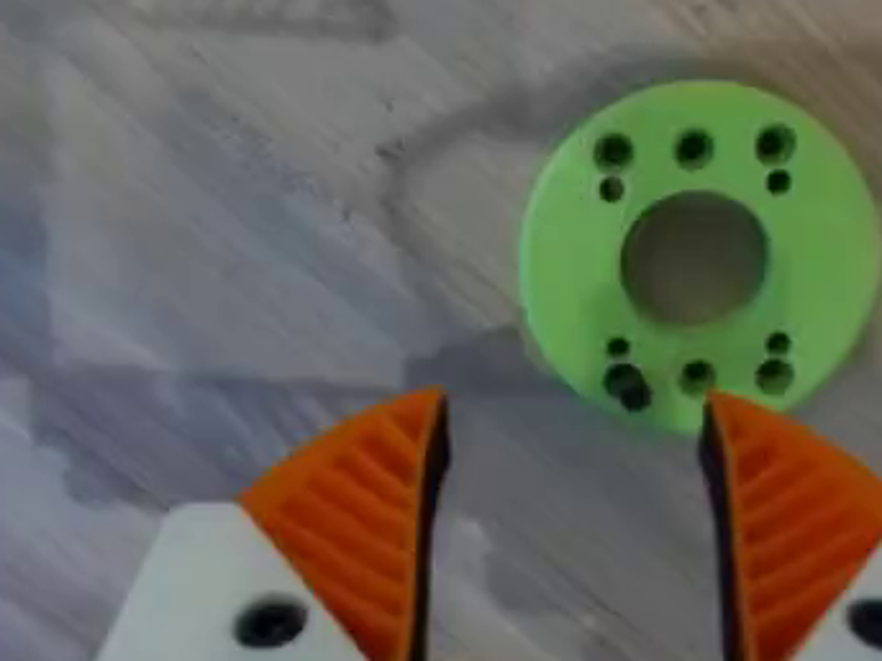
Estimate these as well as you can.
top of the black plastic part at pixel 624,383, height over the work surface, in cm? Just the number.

2.0

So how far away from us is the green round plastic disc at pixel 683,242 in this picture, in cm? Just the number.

24.8

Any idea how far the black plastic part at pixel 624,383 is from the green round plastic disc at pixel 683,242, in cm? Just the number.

4.1

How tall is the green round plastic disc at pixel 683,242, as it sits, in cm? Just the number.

2.1

